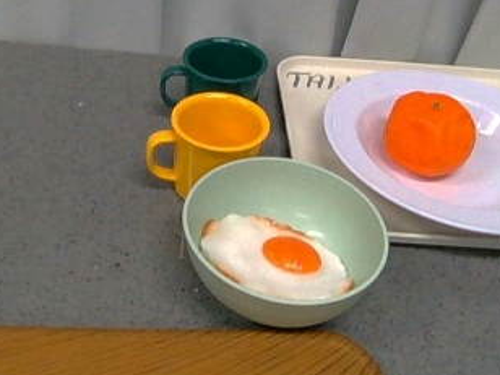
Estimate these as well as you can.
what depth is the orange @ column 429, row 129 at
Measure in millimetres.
That's 531 millimetres.
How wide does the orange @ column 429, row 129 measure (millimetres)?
I'd say 71 millimetres.
